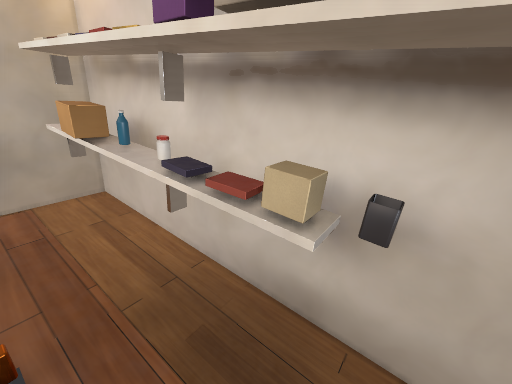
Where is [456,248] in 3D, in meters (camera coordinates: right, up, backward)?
(0.782, -0.220, -0.925)

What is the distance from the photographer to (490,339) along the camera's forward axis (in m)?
0.935

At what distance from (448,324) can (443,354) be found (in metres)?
0.164

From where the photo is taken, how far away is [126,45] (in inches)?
47.06

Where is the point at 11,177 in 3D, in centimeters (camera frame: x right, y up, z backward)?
(-228.9, 13.6, -222.1)

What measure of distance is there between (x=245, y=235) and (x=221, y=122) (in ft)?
2.495

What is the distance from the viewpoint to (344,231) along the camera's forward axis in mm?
1185

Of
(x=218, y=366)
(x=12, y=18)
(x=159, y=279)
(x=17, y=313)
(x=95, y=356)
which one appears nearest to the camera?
(x=95, y=356)

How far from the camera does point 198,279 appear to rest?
171.7 centimetres

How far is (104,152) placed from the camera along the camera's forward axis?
155.8cm

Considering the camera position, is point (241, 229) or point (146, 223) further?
point (146, 223)

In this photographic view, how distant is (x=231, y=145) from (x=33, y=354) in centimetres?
121.6

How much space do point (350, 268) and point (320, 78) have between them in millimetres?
936

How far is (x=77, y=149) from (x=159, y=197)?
3.110 feet

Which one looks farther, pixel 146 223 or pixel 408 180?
pixel 146 223

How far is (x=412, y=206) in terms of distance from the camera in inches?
38.52

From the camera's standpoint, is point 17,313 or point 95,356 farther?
point 17,313

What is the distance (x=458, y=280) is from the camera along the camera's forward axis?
3.111ft

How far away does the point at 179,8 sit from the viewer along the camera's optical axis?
908 mm

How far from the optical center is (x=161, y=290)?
159.6 centimetres

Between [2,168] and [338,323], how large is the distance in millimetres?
3043

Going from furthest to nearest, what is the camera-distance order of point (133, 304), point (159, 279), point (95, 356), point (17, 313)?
point (159, 279)
point (133, 304)
point (17, 313)
point (95, 356)

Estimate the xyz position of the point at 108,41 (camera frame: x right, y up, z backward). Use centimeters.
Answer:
(-69.9, 71.3, -112.4)
